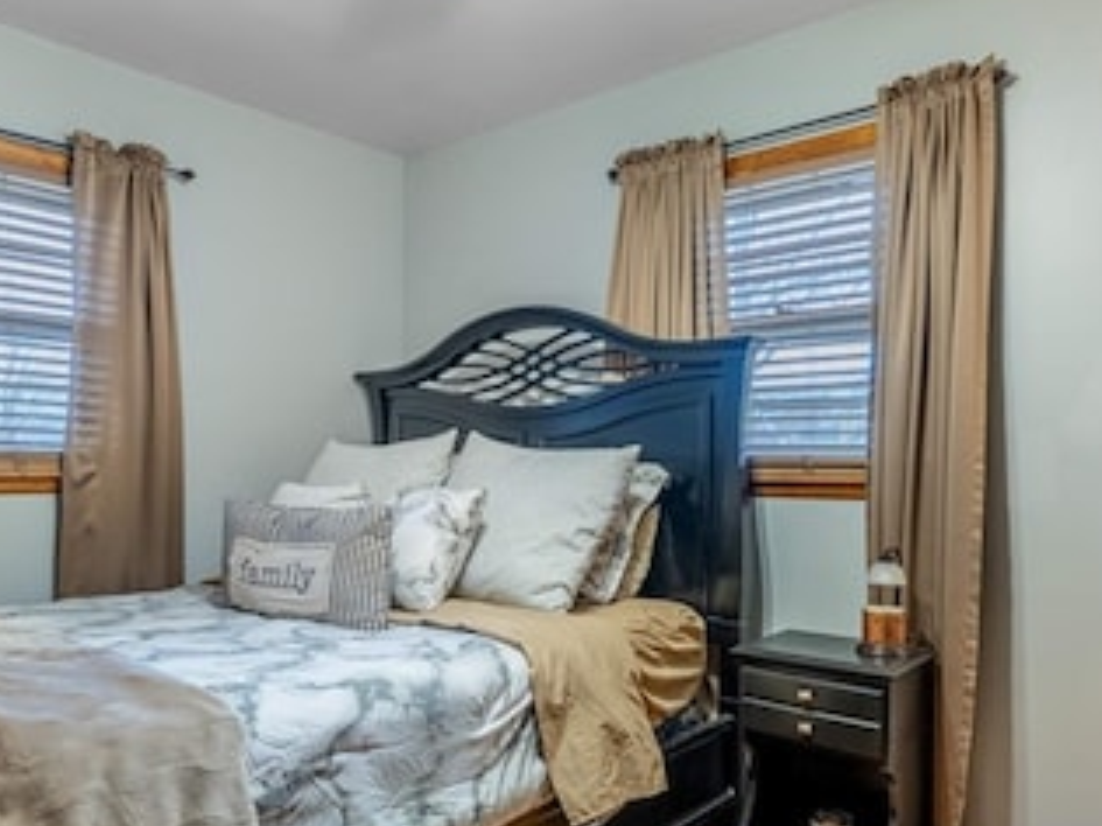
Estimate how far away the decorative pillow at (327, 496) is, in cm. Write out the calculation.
Edge pixels: (272, 494), (370, 497)
Actual size: about 31.2 cm
Apparent size = sqrt((370 - 272)^2 + (497 - 494)^2) = 98 px
Focal length: about 930 px
Depth = focal length * actual size / apparent size = 930 * 31.2 / 98 = 296.1 cm
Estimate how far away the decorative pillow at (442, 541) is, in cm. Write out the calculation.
Edge pixels: (433, 487), (433, 609)
Actual size: about 34.2 cm
Apparent size = 609 - 487 = 122 px
Depth = focal length * actual size / apparent size = 930 * 34.2 / 122 = 260.7 cm
